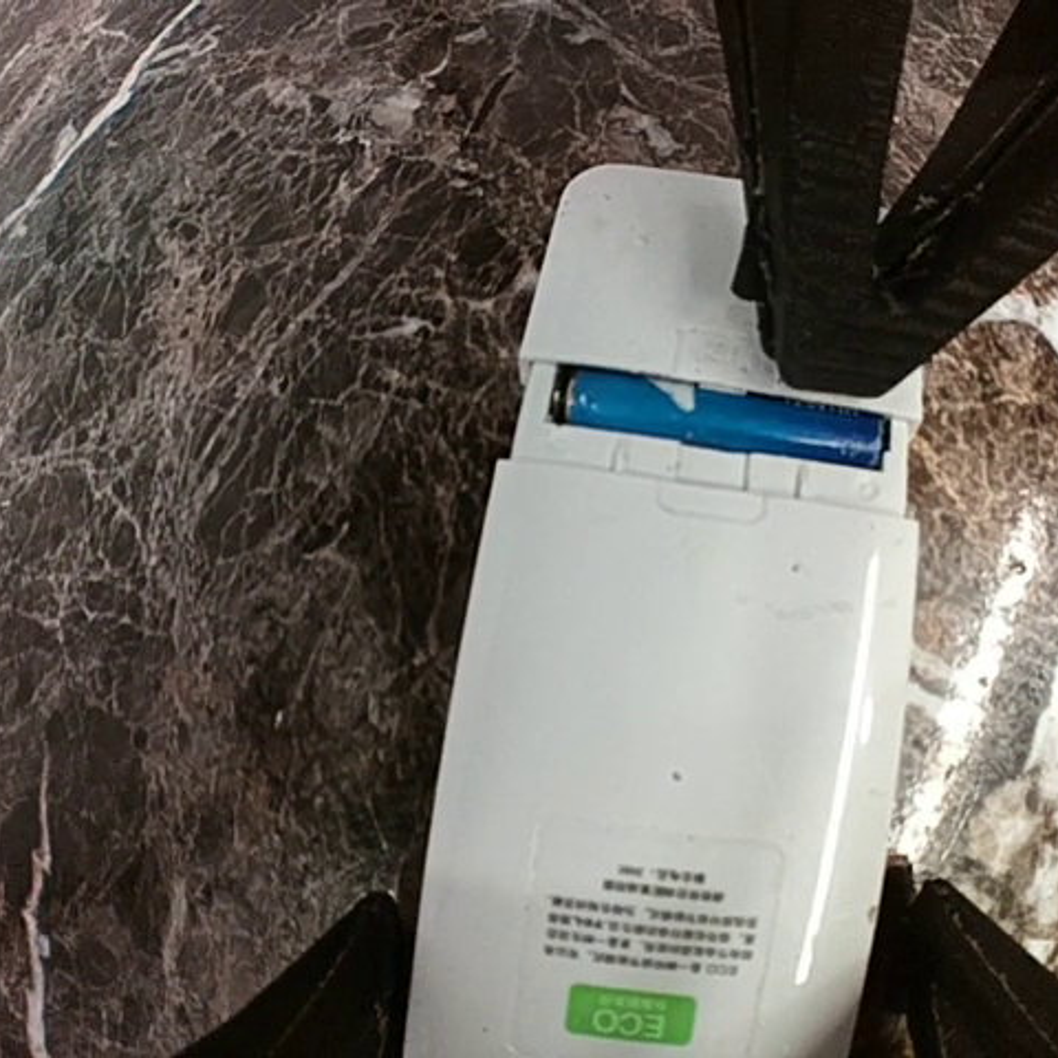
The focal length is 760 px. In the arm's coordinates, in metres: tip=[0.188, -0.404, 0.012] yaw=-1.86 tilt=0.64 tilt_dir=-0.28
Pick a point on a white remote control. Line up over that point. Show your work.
White remote control: at (682, 686)
Where the gripper would land: (658, 932)
Gap right in the image ≈ 0.003 m
Gap up in the image ≈ 0.034 m
Image right, in the arm's axes = (cos(yaw), sin(yaw)) = (cos(-1.86), sin(-1.86)) = (-0.285, -0.958)
Image up, in the arm's axes = (-sin(yaw), cos(yaw)) = (0.958, -0.285)
Move = gap right × image right + gap up × image up = 0.003 × (-0.285, -0.958) + 0.034 × (0.958, -0.285) = (0.032, -0.013) m
New position = tip + move = (0.188, -0.404) + (0.032, -0.013) = (0.220, -0.417) m
Length of the move = √(0.032² + (-0.013)²) = 0.035 m
Lined up to begin with (within 0.02 m)? 0.035 ≥ 0.02, so no
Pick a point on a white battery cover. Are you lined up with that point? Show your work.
White battery cover: at (640, 265)
Where the gripper would land: (658, 932)
Gap right in the image ≈ -0.001 m
Gap up in the image ≈ 0.090 m
Image right, in the arm's axes = (cos(yaw), sin(yaw)) = (cos(-1.86), sin(-1.86)) = (-0.285, -0.958)
Image up, in the arm's axes = (-sin(yaw), cos(yaw)) = (0.958, -0.285)
Move = gap right × image right + gap up × image up = -0.001 × (-0.285, -0.958) + 0.090 × (0.958, -0.285) = (0.087, -0.025) m
New position = tip + move = (0.188, -0.404) + (0.087, -0.025) = (0.275, -0.429) m
Length of the move = √(0.087² + (-0.025)²) = 0.091 m
Lined up (within 0.02 m)? 0.091 ≥ 0.02, so no
